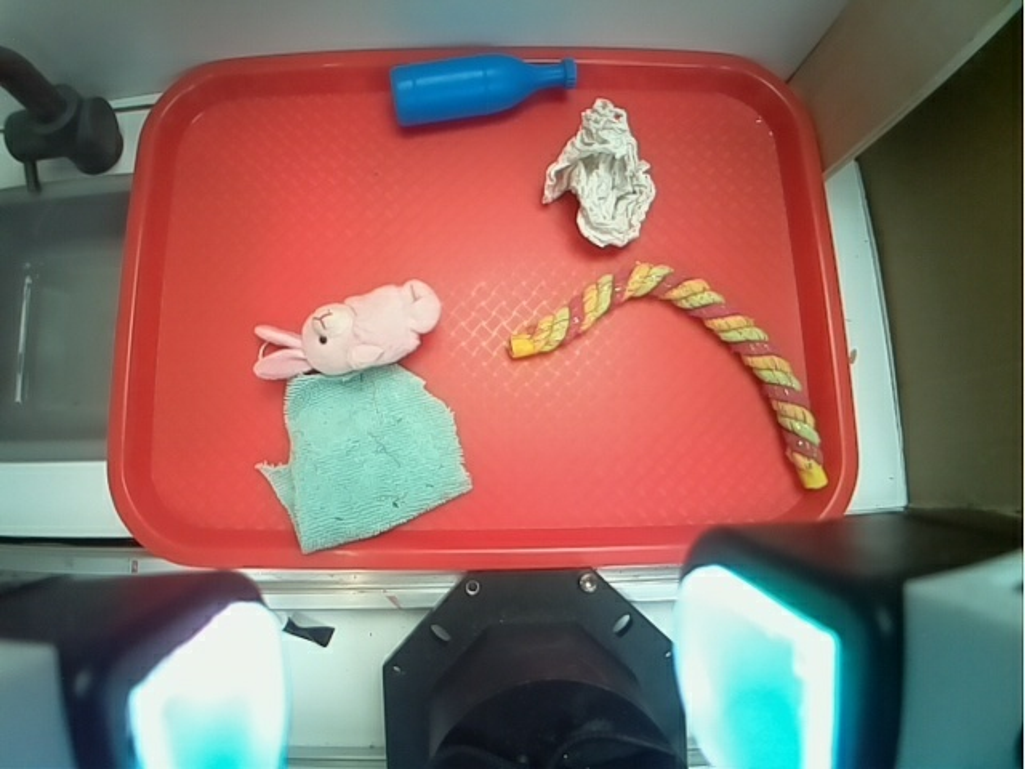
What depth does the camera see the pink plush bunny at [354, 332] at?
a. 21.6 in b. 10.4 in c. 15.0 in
b. 10.4 in
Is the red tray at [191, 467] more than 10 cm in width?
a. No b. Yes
b. Yes
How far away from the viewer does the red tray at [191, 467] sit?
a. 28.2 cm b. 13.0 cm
a. 28.2 cm
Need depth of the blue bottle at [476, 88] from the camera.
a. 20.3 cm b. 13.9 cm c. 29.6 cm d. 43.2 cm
c. 29.6 cm
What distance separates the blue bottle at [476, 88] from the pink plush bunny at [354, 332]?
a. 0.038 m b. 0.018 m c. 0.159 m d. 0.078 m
c. 0.159 m
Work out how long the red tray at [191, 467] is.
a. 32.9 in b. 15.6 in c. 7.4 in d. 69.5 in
b. 15.6 in
